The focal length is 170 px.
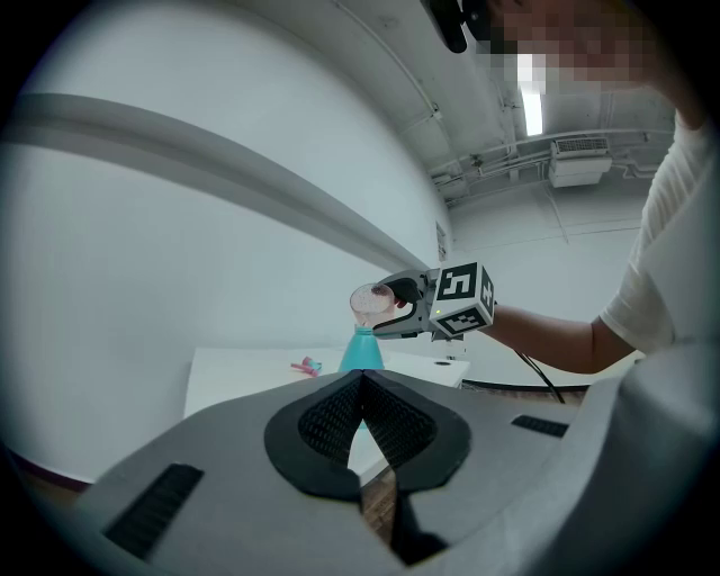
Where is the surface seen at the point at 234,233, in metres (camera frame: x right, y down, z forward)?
(-0.503, -0.223, 0.574)

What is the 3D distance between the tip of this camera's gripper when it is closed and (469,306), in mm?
135

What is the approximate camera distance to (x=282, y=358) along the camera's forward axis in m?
0.522

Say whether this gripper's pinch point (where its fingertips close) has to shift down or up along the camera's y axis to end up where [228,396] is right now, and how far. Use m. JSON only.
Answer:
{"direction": "down", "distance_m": 0.127}

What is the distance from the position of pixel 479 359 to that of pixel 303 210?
113.28 inches

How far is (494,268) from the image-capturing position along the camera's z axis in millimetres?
2277

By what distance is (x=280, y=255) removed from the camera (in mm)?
720

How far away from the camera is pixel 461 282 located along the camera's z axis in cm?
19.5

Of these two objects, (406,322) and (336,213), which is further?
(336,213)

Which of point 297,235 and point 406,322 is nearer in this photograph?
point 406,322

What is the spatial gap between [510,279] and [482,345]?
43.25 inches

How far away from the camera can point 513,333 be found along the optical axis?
22.8cm

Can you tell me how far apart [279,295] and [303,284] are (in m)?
0.130

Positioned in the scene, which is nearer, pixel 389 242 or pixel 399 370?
pixel 399 370

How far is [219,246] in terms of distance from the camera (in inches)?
21.01

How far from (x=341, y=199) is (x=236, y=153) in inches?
20.52

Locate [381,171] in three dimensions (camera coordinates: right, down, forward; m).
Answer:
(0.170, -0.917, 1.167)

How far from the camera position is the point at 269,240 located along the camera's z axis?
2.245 feet

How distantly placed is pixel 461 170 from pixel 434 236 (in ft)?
4.528

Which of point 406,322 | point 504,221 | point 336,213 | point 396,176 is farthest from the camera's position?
point 504,221

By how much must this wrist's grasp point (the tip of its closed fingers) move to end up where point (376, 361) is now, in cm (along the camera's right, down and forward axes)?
(1.6, 5.3, 12.6)

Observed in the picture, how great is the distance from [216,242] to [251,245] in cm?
14.0

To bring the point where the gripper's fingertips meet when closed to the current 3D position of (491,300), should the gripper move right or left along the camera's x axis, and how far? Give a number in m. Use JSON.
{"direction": "right", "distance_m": 0.164}

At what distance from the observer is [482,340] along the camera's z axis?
218.2cm

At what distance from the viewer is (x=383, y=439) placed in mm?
81

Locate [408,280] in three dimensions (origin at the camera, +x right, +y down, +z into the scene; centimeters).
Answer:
(8.8, -1.5, 30.1)

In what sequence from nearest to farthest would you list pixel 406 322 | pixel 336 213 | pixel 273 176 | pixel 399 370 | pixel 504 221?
pixel 406 322
pixel 399 370
pixel 273 176
pixel 336 213
pixel 504 221
